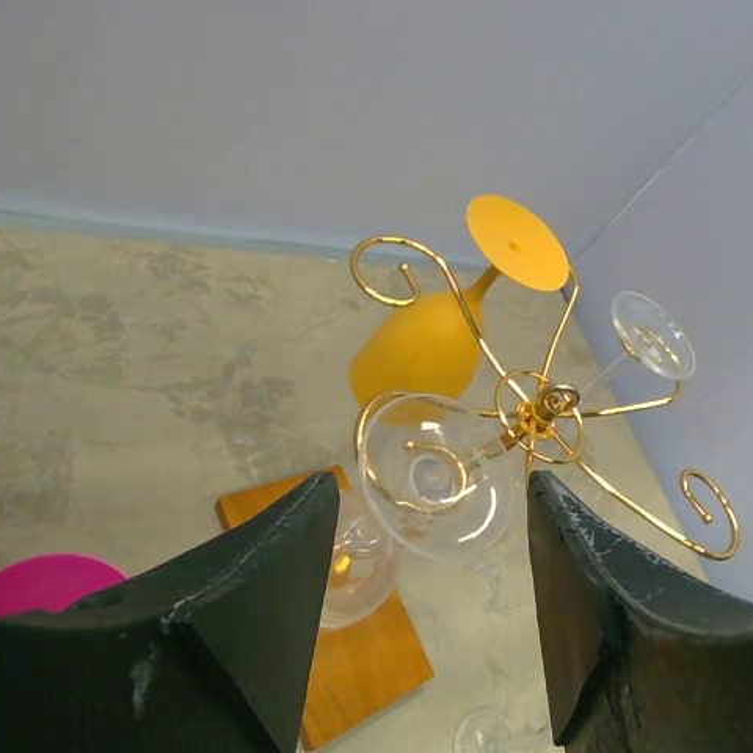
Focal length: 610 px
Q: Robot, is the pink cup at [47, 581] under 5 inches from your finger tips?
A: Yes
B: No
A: B
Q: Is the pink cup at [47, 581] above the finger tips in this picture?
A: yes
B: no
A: B
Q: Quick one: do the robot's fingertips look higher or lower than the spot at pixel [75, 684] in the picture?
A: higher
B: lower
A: A
